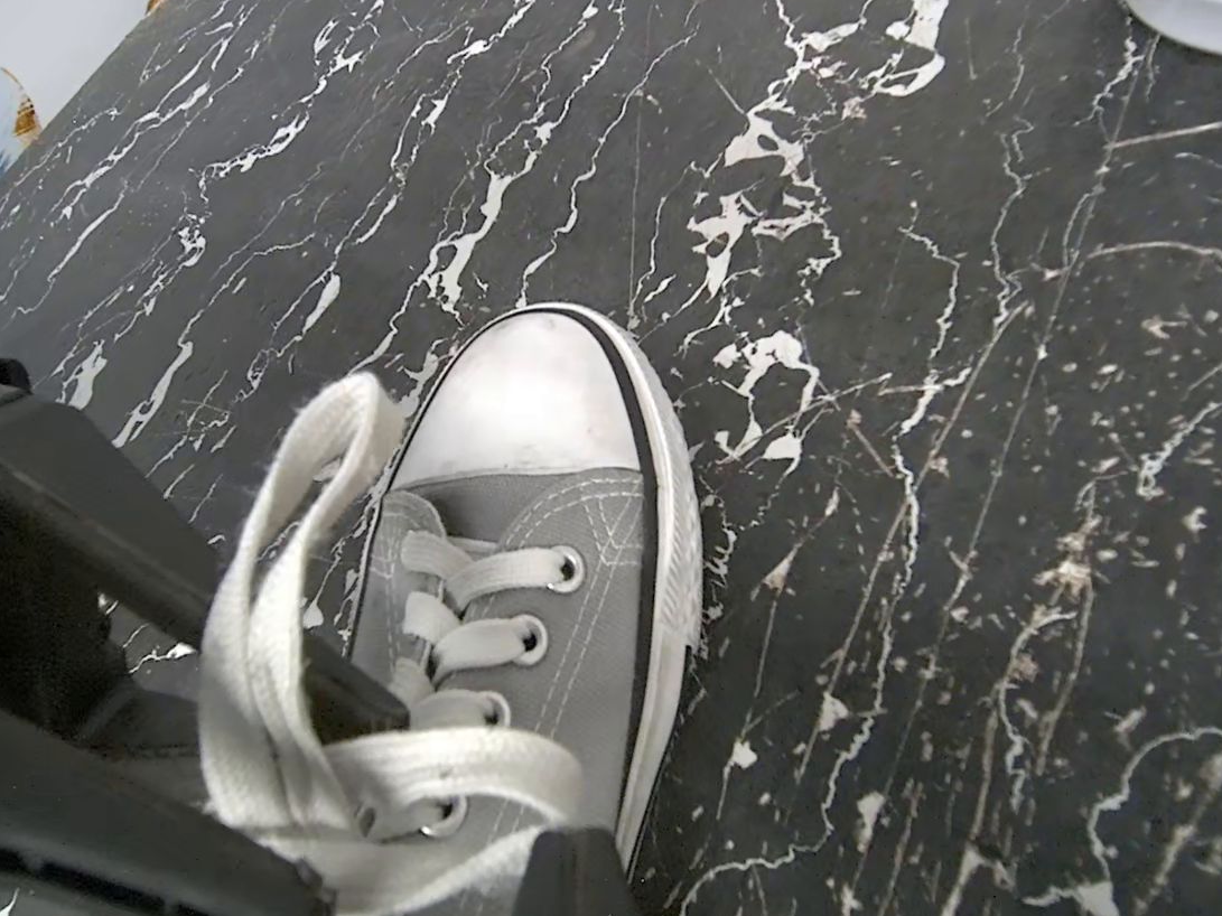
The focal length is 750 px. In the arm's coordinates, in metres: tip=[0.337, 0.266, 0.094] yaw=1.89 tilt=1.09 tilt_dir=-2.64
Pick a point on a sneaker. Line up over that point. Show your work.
Sneaker: at (530, 567)
Where the gripper would land: (617, 874)
Error right in the image: about -0.042 m
Error up in the image: about 0.073 m
Image right, in the arm's axes = (cos(yaw), sin(yaw)) = (cos(1.89), sin(1.89)) = (-0.314, 0.949)
Image up, in the arm's axes = (-sin(yaw), cos(yaw)) = (-0.949, -0.314)
Move = error right * image right + error up * image up = -0.042 * (-0.314, 0.949) + 0.073 * (-0.949, -0.314) = (-0.056, -0.063) m
Target = tip + move = (0.337, 0.266) + (-0.056, -0.063) = (0.281, 0.203) m
Length of the move = sqrt((-0.056)^2 + (-0.063)^2) = 0.084 m
Already lined up (within 0.02 m)? 0.084 >= 0.02, so no
